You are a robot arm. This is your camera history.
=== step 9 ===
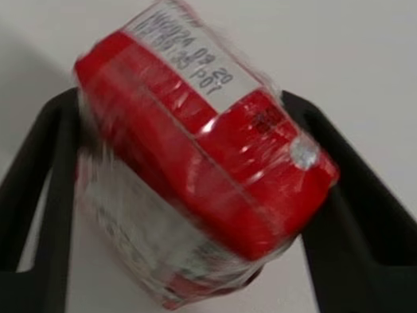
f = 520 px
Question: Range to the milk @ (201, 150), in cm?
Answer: roughly 9.0cm

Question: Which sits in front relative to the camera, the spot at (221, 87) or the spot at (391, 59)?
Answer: the spot at (221, 87)

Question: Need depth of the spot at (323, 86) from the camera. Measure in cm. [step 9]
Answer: roughly 19.9cm

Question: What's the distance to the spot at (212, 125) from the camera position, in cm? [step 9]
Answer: roughly 9.2cm

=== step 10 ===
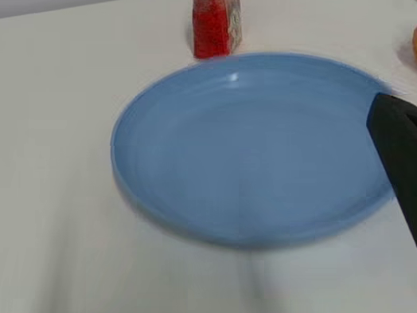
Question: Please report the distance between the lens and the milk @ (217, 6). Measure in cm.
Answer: roughly 44.7cm

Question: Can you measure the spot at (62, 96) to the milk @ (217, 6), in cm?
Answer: roughly 16.0cm

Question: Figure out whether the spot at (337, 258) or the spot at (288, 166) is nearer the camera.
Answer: the spot at (337, 258)

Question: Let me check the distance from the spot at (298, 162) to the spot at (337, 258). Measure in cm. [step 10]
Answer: roughly 8.0cm

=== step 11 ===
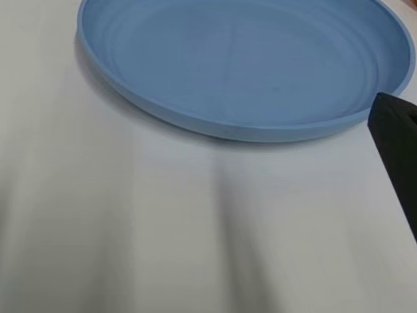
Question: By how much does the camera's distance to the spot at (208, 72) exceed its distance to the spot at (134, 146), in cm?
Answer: roughly 4.8cm

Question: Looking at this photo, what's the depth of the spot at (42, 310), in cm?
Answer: roughly 19.1cm

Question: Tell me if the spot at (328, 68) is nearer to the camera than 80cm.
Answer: yes

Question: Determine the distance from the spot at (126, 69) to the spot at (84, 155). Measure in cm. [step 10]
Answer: roughly 12.9cm

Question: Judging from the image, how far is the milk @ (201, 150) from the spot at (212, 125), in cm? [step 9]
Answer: roughly 0.5cm

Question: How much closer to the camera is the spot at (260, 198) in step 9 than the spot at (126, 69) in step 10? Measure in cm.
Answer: 39.4cm

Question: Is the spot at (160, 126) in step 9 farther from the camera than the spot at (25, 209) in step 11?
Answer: no

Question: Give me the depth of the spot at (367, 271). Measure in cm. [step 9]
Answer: roughly 8.8cm

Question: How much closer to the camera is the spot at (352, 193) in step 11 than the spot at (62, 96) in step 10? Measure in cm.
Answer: 20.0cm

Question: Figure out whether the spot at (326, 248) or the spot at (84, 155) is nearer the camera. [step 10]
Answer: the spot at (326, 248)

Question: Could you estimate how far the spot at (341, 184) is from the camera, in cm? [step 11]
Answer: roughly 25.8cm

